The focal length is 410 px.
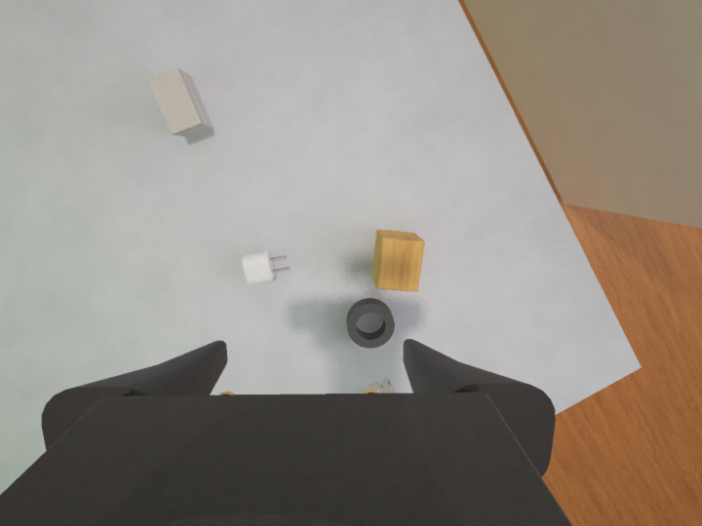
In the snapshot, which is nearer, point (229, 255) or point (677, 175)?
point (229, 255)

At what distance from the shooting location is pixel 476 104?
412 mm

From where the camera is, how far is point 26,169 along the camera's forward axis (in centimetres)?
41.0

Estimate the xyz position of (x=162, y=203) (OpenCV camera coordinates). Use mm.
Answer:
(-195, -62, 422)

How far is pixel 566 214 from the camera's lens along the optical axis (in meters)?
1.076

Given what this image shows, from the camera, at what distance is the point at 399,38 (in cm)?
39.4

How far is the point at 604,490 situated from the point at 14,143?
5.472 feet

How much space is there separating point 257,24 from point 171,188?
0.180 meters

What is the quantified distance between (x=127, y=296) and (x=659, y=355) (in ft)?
4.518

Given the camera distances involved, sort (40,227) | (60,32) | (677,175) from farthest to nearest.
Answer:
(677,175) → (40,227) → (60,32)

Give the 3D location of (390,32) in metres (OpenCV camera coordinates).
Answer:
(0.038, -0.221, 0.393)

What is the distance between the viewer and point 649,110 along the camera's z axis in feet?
2.057

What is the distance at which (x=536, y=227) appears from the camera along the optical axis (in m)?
0.444

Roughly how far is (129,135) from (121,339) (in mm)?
220

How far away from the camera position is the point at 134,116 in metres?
0.402

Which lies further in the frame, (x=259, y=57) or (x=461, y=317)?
(x=461, y=317)

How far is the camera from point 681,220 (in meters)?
0.703
